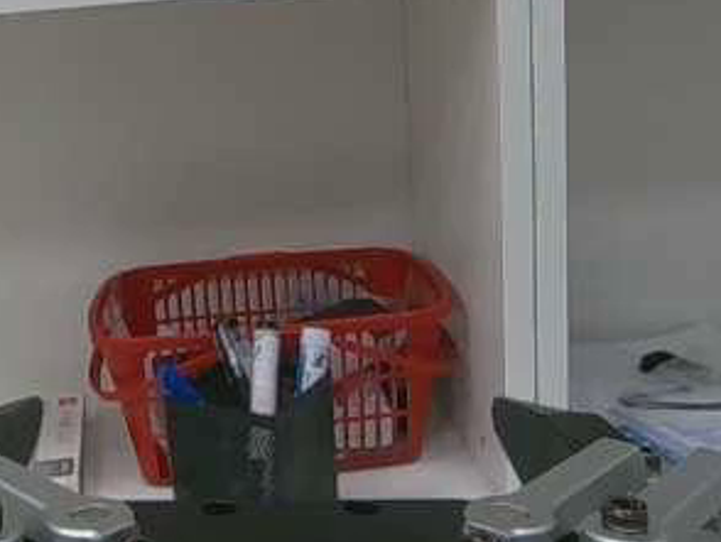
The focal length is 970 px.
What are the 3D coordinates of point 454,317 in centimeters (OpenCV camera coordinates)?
(6.4, 3.2, 70.6)

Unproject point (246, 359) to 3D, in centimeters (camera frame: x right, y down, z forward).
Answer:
(-7.0, 5.3, 59.0)

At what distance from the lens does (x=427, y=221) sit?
0.75 m

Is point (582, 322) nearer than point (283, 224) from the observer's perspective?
No

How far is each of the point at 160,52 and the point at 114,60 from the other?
0.122 ft

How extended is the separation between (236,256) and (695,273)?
1.277 ft

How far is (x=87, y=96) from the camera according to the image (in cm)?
73.7

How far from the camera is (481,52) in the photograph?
57.4 cm

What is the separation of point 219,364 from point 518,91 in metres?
0.24

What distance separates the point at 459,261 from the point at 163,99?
26.6cm

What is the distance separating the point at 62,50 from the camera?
0.72 metres

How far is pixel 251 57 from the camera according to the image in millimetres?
752

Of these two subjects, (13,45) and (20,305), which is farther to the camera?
(20,305)

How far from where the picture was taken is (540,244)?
0.58m

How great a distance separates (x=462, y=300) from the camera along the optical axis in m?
0.68

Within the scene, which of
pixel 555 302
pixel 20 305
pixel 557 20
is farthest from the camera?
pixel 20 305

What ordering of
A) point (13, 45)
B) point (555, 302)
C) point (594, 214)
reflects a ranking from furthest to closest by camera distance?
point (594, 214)
point (13, 45)
point (555, 302)

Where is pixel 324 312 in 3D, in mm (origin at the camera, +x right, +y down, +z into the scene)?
(-30, 32, 772)

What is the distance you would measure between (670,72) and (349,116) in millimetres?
262

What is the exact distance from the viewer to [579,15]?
78.6 cm

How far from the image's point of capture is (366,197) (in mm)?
802

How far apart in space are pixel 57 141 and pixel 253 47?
0.567 feet
